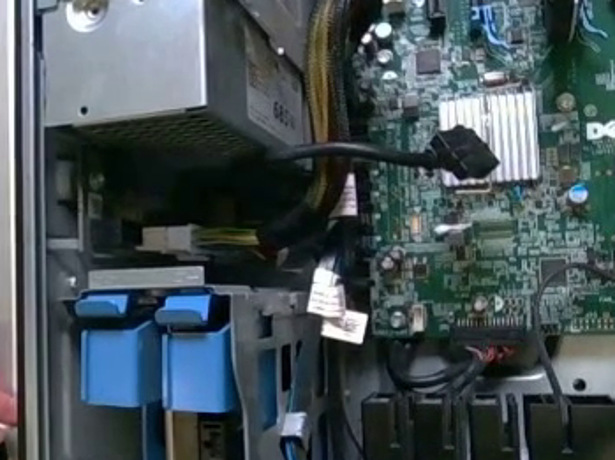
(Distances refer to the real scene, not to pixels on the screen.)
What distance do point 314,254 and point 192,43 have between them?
140 millimetres

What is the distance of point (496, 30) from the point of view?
0.33 m

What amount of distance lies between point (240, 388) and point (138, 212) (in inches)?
3.78

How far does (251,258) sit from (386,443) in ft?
0.34

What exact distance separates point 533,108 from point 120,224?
0.20m

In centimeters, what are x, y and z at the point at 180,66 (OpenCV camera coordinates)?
(-4.2, -5.4, 22.7)

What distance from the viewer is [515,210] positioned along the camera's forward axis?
13.33 inches

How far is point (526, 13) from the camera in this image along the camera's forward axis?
34.5cm

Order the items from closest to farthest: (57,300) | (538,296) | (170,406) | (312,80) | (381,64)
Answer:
(170,406) → (57,300) → (312,80) → (538,296) → (381,64)

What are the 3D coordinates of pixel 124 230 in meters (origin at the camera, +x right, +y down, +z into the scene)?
(-0.070, 0.000, 0.258)

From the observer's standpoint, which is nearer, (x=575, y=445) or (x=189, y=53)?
(x=189, y=53)

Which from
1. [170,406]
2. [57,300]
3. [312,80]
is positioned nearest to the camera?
[170,406]

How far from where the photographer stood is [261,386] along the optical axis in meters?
0.25

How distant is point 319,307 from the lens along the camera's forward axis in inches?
11.67

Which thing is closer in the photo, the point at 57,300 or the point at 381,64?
the point at 57,300

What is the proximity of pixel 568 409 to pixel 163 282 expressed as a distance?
6.07 inches

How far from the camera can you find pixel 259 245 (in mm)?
300

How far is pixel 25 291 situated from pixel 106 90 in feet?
0.24

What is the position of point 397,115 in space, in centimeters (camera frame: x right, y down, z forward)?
(4.4, -5.7, 35.6)

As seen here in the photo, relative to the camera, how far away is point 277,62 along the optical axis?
305mm

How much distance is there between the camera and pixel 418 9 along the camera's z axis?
35.8 cm

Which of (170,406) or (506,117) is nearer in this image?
(170,406)

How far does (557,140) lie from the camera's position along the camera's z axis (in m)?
0.34
